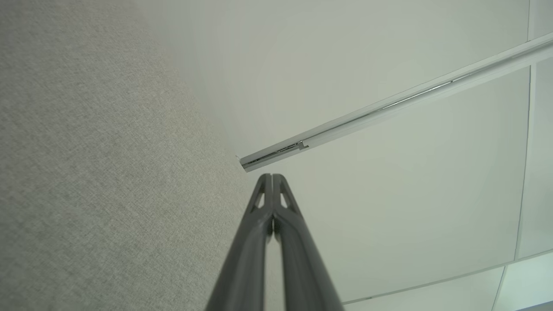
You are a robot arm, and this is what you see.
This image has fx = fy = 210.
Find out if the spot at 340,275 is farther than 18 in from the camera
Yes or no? yes
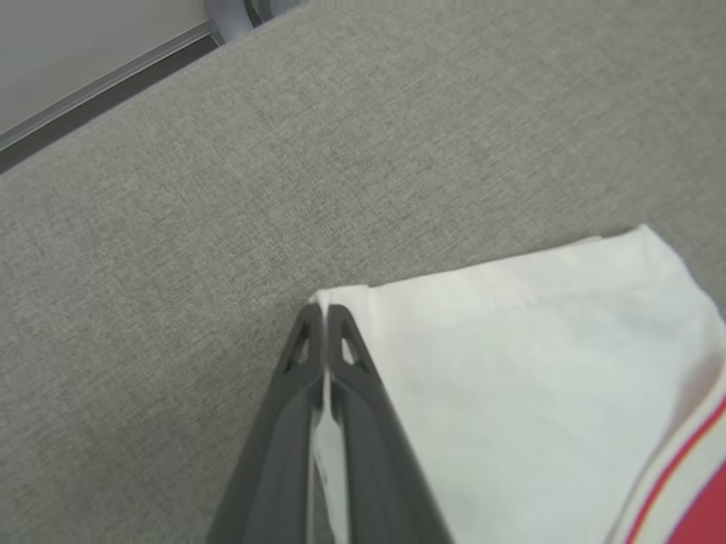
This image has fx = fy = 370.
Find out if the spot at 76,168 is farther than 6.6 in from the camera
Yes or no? no
